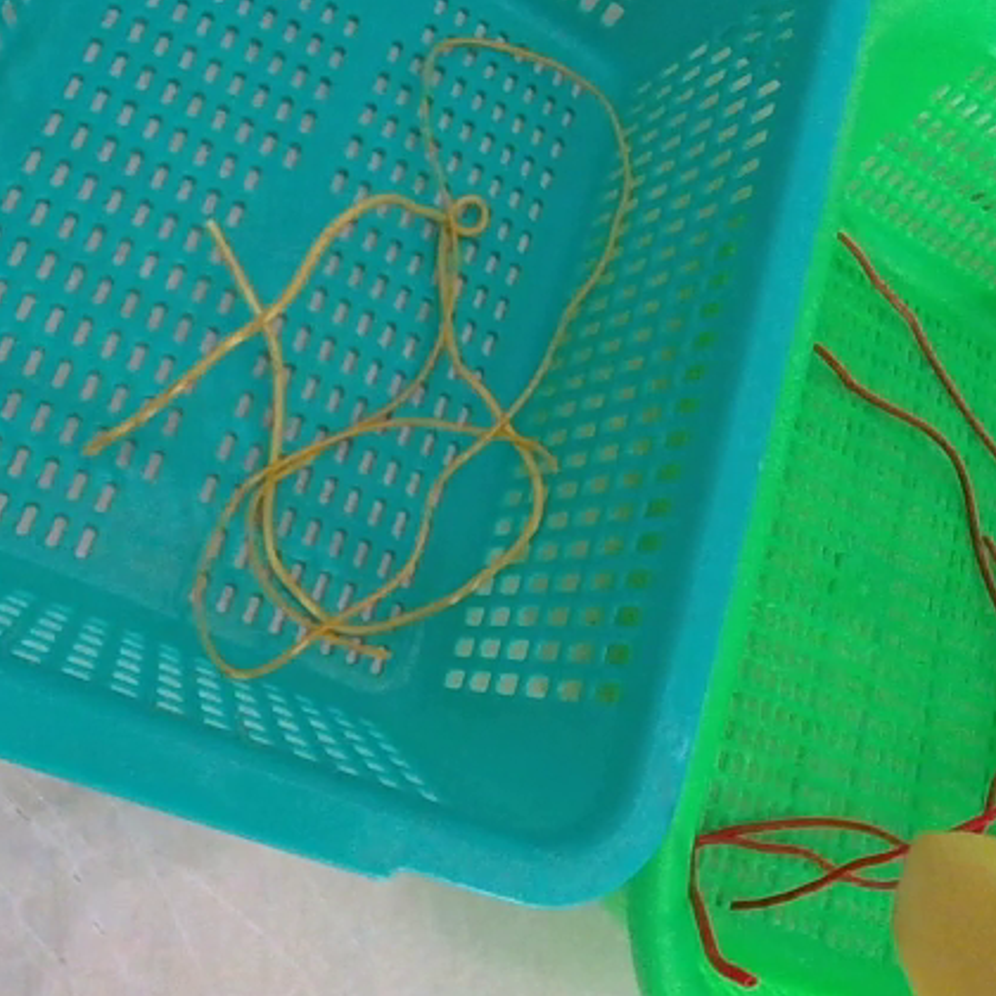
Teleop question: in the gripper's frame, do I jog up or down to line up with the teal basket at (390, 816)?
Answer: The gripper should go down.
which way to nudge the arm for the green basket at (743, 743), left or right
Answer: That's right.
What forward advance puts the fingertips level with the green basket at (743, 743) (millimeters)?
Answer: Around 208 millimeters forward.
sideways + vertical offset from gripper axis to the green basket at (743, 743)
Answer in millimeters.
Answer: Go 120 millimeters right and 149 millimeters down.
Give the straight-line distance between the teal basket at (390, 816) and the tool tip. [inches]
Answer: 4.1 inches.
